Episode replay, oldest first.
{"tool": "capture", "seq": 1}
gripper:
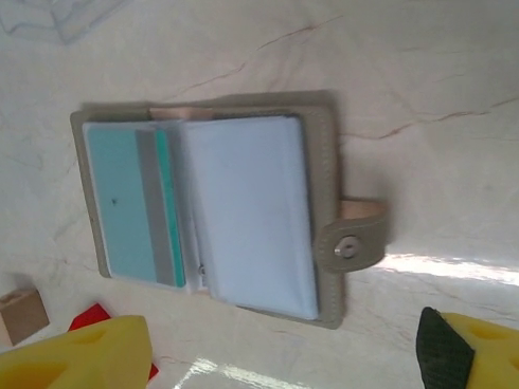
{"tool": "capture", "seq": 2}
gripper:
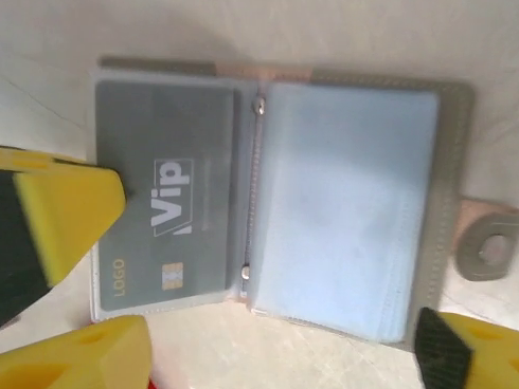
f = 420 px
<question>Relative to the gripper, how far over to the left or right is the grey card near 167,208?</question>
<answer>Best guess: 1.8 inches to the left.</answer>
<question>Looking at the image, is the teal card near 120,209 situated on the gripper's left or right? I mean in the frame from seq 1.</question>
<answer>Left for the teal card near 120,209.</answer>
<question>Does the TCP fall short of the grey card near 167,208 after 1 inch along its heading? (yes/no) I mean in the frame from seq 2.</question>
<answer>yes</answer>
